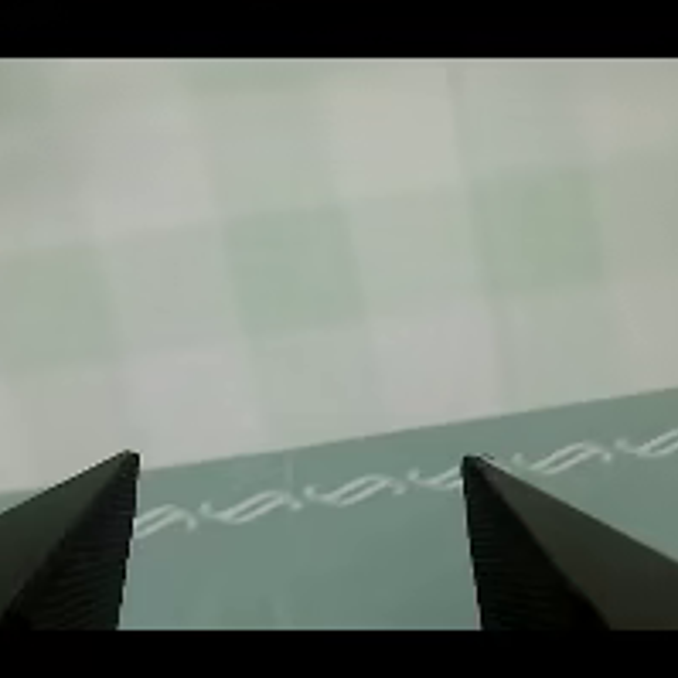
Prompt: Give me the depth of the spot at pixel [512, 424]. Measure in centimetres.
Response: 27.7 cm.

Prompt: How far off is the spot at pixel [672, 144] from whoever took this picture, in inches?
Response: 10.6 in.

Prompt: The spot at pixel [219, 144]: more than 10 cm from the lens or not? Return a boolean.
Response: True

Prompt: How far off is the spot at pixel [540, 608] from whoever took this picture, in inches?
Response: 3.5 in.

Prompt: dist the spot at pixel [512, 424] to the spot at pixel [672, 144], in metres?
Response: 0.104 m.

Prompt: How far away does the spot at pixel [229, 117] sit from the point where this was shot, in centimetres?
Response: 25.6 cm.

